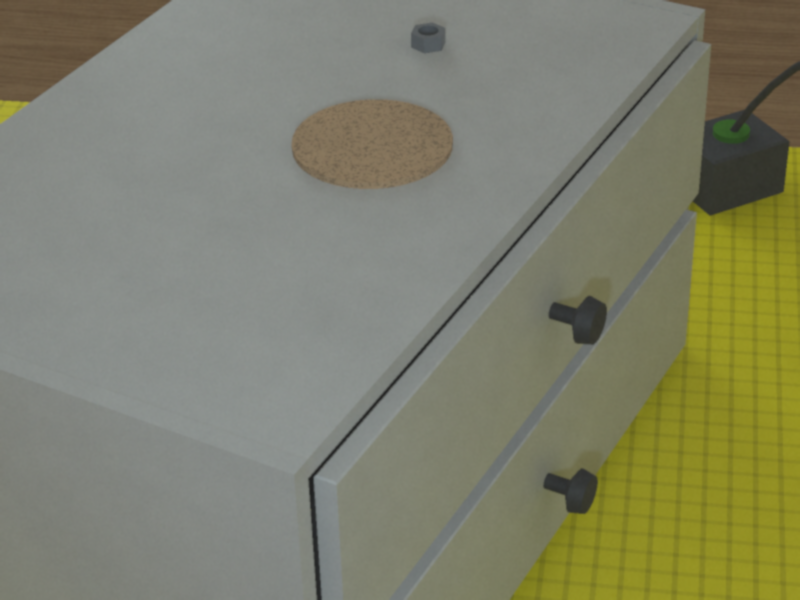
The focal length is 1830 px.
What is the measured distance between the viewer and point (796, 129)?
9.387ft

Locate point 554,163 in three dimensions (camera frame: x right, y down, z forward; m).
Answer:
(0.086, -0.076, 1.018)

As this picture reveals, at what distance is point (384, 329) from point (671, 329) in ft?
1.322

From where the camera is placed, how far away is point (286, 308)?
2.996 ft

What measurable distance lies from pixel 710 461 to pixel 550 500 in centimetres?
15.0

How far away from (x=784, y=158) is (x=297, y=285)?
0.639 meters

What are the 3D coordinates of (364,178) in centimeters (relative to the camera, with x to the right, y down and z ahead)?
(-1.9, -6.6, 100.2)

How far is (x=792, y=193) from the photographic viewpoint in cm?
147.1

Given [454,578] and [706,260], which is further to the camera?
[706,260]

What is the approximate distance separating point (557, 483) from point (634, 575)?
0.088m

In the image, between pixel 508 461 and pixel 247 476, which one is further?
pixel 508 461

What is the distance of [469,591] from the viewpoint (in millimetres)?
1027

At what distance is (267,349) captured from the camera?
88.6 cm

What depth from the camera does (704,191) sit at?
144.0 cm

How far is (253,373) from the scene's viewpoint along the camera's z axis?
0.871 meters

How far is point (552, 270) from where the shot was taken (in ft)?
3.297

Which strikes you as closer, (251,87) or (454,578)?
(454,578)
